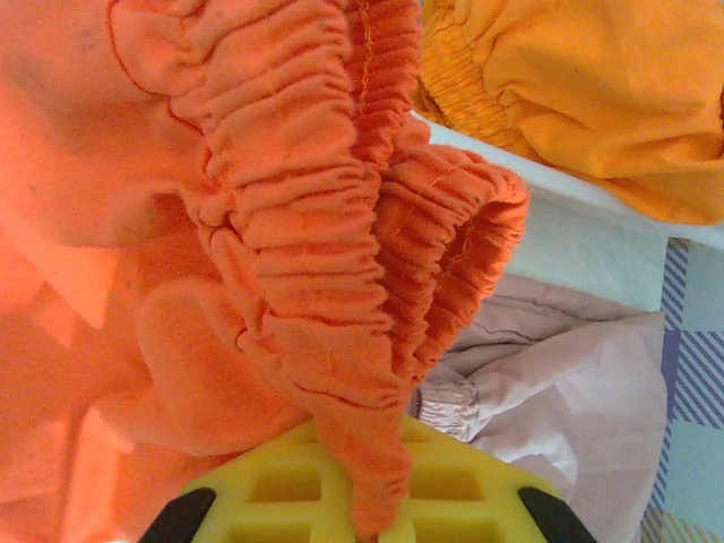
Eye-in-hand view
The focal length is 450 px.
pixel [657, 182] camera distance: 25.2 centimeters
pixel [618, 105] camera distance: 23.7 centimeters
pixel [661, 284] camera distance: 42.6 centimeters
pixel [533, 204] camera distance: 38.5 centimeters
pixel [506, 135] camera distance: 30.5 centimeters
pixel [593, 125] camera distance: 25.2 centimeters
